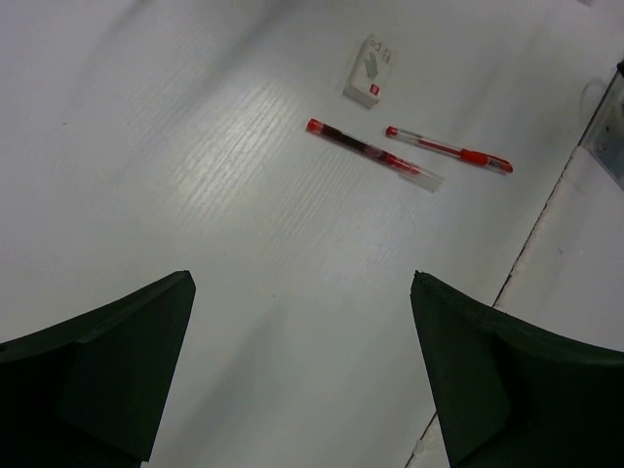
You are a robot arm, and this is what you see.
Next: depth of the point at <572, 323> minus depth of the whitish eraser @ <371, 70>.
88 millimetres.
Next: depth of the point at <457, 20> minus depth of the point at <455, 326>.
283 millimetres.
Next: depth of the point at <414, 78> minus depth of the point at <212, 435>.
73 millimetres.
